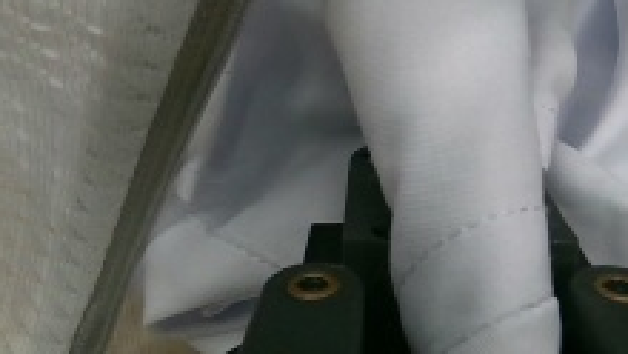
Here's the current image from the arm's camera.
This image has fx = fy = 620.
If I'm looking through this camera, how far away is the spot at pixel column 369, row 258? 80 mm
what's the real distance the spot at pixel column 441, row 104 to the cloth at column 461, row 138 5 mm
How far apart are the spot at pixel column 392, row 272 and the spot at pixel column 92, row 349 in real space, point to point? 86 mm
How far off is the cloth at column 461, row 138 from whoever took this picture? 74 mm
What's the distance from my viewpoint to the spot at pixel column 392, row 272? 78 mm
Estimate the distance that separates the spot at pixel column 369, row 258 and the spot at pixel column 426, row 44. 28 mm
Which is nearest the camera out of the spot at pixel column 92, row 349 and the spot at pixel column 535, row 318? The spot at pixel column 535, row 318
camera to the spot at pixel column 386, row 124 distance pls 78 mm
